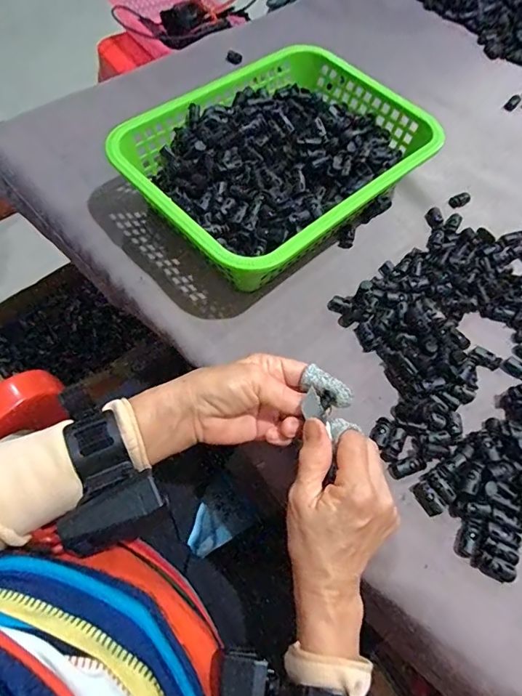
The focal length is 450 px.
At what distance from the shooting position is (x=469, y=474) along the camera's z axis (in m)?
0.360

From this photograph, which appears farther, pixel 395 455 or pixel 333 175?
pixel 333 175

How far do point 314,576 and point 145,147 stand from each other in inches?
16.45

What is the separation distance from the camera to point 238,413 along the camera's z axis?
1.113 feet

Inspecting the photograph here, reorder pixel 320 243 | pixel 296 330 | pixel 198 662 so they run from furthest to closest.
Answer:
pixel 320 243
pixel 296 330
pixel 198 662

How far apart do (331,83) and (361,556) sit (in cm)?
50.9

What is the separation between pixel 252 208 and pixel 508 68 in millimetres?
537

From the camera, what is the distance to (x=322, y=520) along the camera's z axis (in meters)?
0.302

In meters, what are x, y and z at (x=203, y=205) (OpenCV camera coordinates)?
(-0.054, -0.135, 0.425)

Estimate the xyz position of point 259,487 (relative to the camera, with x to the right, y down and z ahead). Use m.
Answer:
(-0.002, 0.161, 0.516)

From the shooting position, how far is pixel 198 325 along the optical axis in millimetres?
423

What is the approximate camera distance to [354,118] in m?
0.497

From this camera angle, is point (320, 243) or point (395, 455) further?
point (320, 243)

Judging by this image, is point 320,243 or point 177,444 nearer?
point 177,444

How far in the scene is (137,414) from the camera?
32.9 centimetres

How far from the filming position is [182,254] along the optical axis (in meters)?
0.466

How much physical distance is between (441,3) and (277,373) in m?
0.733

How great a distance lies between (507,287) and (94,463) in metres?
0.423

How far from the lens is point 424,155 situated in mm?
446

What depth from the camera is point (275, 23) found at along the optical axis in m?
0.676

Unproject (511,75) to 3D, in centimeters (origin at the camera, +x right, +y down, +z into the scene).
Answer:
(36.9, -40.3, 66.3)

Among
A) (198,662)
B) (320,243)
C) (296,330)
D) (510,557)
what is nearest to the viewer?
(198,662)

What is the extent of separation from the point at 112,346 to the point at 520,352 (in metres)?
0.652
